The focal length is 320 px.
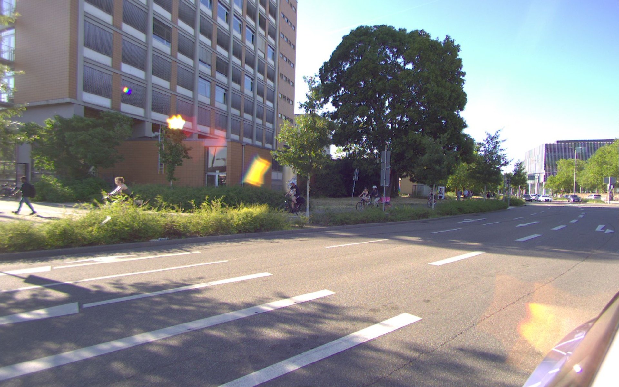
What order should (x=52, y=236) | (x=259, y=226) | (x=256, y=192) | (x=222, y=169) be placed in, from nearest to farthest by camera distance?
(x=52, y=236) < (x=259, y=226) < (x=256, y=192) < (x=222, y=169)

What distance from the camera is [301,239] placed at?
1025cm

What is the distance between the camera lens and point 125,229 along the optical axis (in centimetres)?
871

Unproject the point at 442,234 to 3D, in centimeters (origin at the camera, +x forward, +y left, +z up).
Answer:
(1205, -517, -161)

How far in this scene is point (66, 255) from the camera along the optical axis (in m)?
7.44

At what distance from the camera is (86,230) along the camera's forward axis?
8.35 metres

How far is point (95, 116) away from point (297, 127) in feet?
82.9

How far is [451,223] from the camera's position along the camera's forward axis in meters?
16.4

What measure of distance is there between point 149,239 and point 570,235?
14.5 metres

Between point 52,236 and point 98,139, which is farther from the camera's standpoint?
point 98,139

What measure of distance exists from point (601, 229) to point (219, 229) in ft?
53.6

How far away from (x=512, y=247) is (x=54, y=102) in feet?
106

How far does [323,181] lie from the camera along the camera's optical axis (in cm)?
4027

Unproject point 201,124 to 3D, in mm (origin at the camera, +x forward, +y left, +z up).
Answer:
(40107, 13070, 7913)

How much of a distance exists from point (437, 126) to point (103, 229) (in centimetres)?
3148

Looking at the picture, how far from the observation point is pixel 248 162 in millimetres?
27873

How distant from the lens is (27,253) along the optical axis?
289 inches

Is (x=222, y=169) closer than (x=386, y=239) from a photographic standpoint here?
No

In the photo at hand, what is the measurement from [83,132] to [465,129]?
34.7m

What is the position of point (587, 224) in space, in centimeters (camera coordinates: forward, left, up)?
(1646, -1450, -171)

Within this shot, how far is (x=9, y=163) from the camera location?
1195 inches

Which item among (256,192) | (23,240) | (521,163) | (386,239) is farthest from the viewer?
(521,163)

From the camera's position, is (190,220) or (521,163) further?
(521,163)
